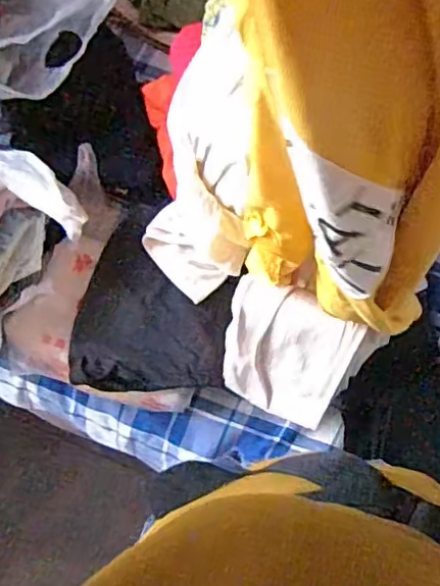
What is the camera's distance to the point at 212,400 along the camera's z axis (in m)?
0.807

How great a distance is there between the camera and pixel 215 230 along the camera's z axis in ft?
2.554

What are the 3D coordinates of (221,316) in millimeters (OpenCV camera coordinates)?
(4, 32, 798)

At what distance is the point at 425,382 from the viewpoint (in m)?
0.768

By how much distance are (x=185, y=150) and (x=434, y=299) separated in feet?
1.300

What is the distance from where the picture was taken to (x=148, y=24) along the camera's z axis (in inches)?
40.51

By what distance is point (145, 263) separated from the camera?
2.695ft

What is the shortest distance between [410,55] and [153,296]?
0.558 metres

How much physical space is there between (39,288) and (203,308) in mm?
220

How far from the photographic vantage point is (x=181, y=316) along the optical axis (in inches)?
31.25

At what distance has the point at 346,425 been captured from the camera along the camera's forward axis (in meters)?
0.769

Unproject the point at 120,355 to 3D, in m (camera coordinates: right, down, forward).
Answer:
(-0.123, 0.080, 0.779)

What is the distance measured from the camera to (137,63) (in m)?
0.988

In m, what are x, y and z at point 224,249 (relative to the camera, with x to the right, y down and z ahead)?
(0.008, -0.056, 0.788)

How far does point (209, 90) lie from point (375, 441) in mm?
486

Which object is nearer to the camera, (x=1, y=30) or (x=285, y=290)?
(x=285, y=290)

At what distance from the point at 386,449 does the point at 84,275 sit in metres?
0.465

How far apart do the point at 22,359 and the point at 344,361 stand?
44.1 cm

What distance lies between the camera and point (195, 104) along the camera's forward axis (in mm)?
742

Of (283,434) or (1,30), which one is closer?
(283,434)

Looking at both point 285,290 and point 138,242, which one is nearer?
point 285,290
